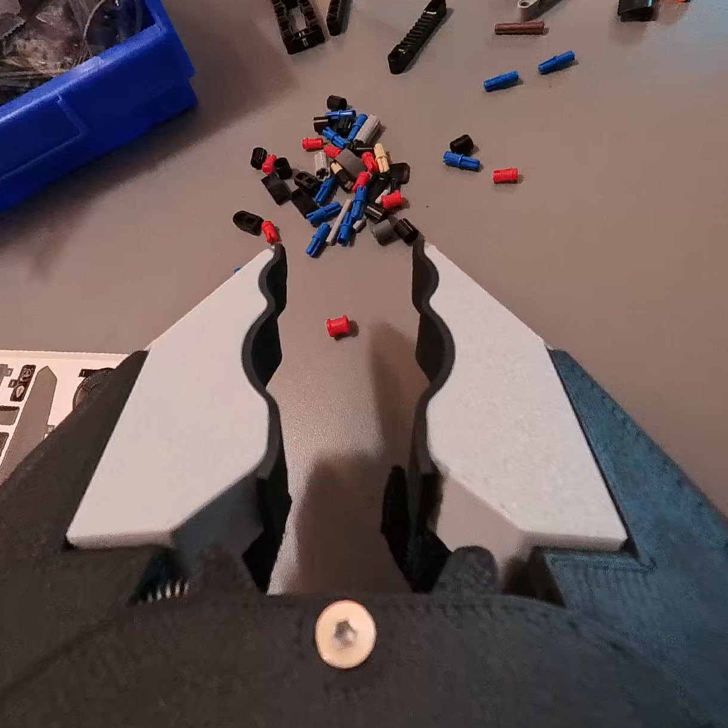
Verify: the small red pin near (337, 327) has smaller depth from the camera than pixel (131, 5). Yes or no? yes
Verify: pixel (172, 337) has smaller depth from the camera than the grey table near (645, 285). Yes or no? yes
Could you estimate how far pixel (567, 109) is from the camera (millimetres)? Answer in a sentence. Pixel (567, 109) has a depth from the camera of 205 mm.
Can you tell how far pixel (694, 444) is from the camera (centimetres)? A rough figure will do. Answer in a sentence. The z-distance from the camera to pixel (694, 444) is 15 cm.
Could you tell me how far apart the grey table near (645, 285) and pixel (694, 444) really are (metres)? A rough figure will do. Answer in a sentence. The vector from the grey table near (645, 285) to pixel (694, 444) has a length of 0.06 m.
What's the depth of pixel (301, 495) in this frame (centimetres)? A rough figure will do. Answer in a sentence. The z-distance from the camera to pixel (301, 495) is 17 cm.
